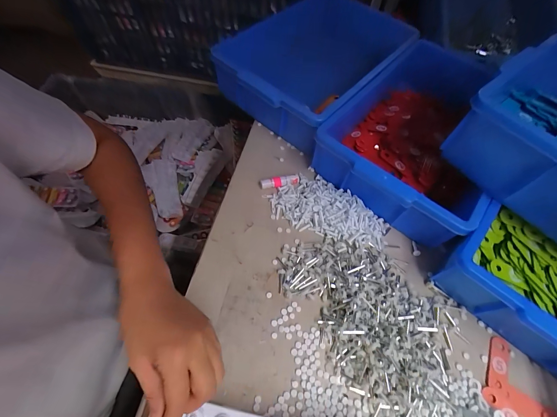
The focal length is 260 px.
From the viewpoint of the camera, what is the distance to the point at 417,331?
0.337 m

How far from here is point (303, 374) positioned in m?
0.319

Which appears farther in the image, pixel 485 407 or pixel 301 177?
pixel 301 177

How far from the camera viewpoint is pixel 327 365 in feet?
1.066

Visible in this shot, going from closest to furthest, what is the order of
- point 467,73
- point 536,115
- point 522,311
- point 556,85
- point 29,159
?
point 29,159, point 522,311, point 536,115, point 556,85, point 467,73

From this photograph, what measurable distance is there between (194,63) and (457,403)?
3.804ft

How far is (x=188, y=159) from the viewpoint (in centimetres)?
96.1

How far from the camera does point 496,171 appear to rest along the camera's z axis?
32.2 cm

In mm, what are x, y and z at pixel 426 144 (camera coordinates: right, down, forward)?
(290, -127, 514)

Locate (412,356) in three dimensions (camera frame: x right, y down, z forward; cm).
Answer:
(16.5, 18.2, 32.2)

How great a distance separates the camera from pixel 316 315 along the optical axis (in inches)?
13.90

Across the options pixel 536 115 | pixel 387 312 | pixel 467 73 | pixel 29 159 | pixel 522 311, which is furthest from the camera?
pixel 467 73

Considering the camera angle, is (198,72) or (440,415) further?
(198,72)

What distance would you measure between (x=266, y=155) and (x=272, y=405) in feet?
1.244

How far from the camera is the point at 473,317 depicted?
362mm

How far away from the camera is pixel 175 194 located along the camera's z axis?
2.918 feet

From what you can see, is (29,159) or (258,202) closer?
(29,159)

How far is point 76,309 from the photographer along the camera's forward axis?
0.281 metres

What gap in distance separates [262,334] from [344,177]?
254mm

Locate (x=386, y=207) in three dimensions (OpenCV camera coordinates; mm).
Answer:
(168, -1, 406)

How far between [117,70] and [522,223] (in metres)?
1.320

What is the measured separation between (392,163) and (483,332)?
0.953 ft

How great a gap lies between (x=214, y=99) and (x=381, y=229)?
34.54 inches
